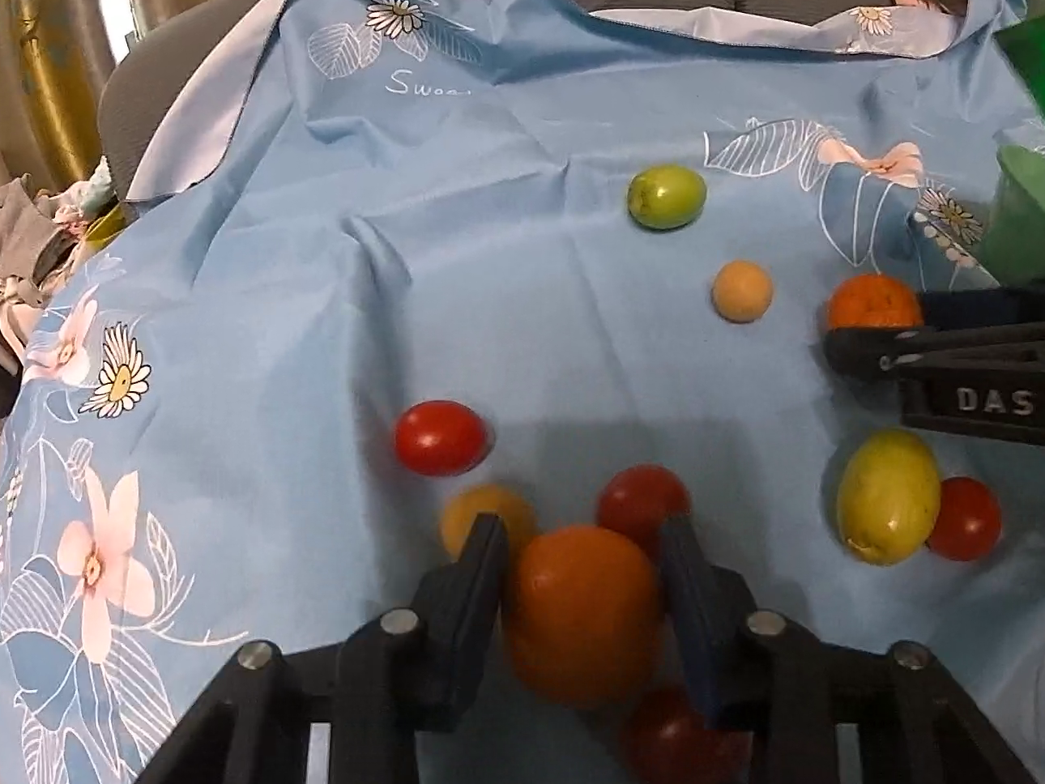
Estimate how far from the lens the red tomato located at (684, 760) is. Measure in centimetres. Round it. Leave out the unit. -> 9
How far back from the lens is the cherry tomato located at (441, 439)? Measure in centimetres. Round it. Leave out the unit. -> 15
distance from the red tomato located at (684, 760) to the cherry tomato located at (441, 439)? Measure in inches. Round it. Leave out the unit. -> 5
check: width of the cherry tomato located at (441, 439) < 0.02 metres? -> no
